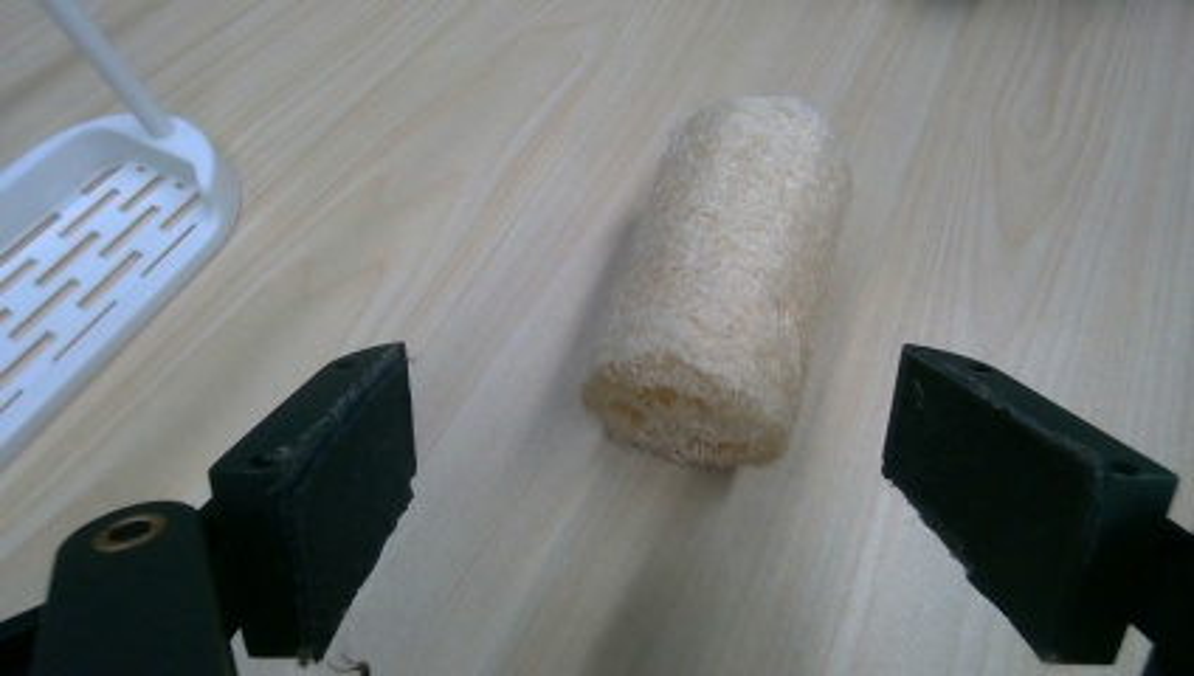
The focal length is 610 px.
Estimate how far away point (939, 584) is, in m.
0.14
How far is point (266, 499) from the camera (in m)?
0.06
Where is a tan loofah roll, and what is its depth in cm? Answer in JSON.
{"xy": [725, 283], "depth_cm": 12.3}
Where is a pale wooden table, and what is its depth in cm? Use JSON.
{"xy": [423, 181], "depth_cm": 20.3}
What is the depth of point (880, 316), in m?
0.17
